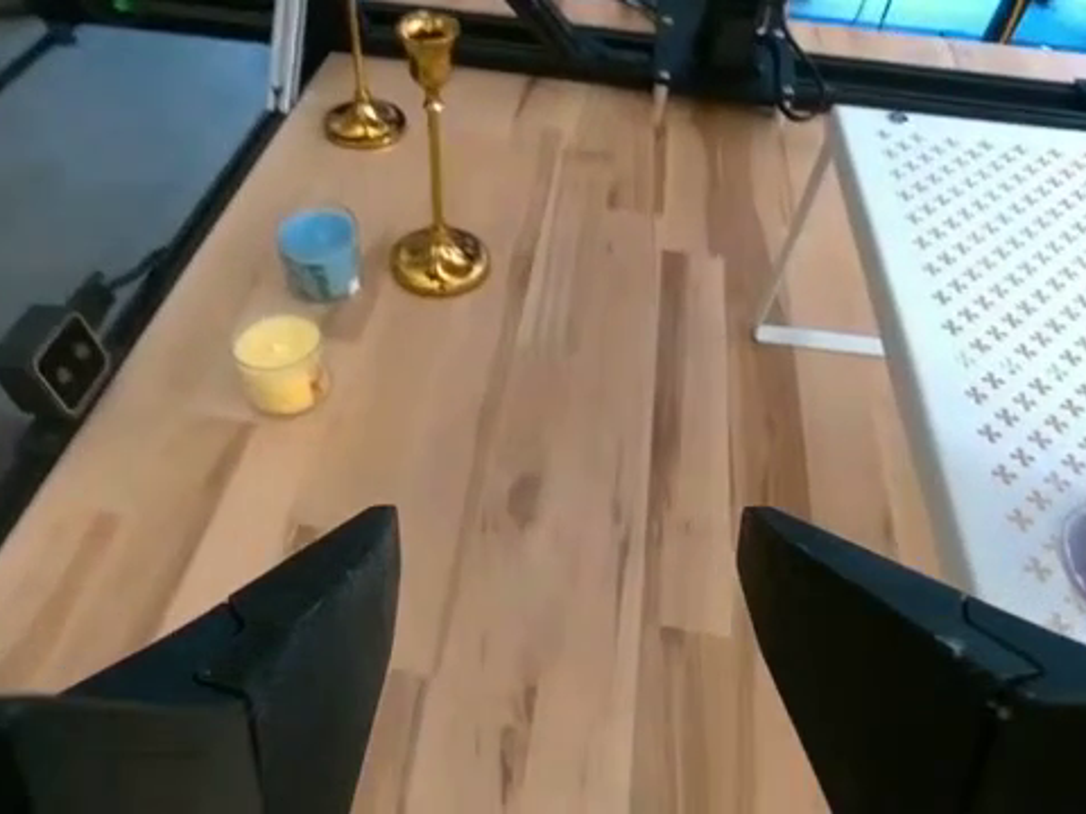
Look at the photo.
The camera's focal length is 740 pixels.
Let's figure out how wide the blue candle is. A rough figure will do.
Answer:
5 cm
